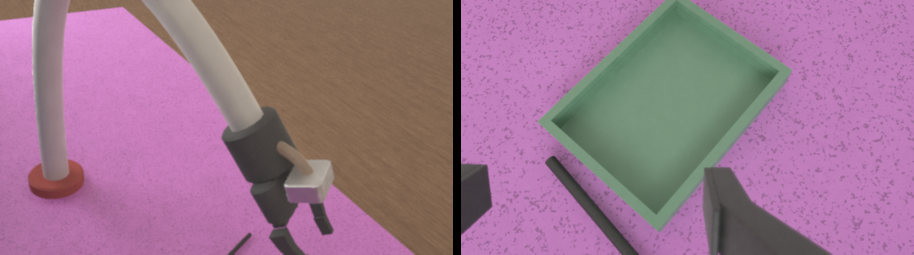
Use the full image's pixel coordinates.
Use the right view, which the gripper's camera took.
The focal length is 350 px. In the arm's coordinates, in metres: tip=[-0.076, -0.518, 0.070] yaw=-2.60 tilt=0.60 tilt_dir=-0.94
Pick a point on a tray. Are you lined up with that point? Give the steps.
Tray: at (665, 106)
Going straight down, the gripper lands at: (638, 216)
Error right in the picture ≈ 0.014 m
Error up in the picture ≈ 0.065 m
Picture right, in the arm's axes = (cos(yaw), sin(yaw)) = (cos(-2.60), sin(-2.60)) = (-0.857, -0.516)
Picture up, in the arm's axes = (-sin(yaw), cos(yaw)) = (0.516, -0.857)
Move = error right × picture right + error up × picture up = 0.014 × (-0.857, -0.516) + 0.065 × (0.516, -0.857) = (0.022, -0.063) m
Goal = tip + move = (-0.076, -0.518) + (0.022, -0.063) = (-0.054, -0.581) m
Distance to move = √(0.022² + (-0.063)²) = 0.067 m
Lined up (within 0.02 m)? 0.067 ≥ 0.02, so no
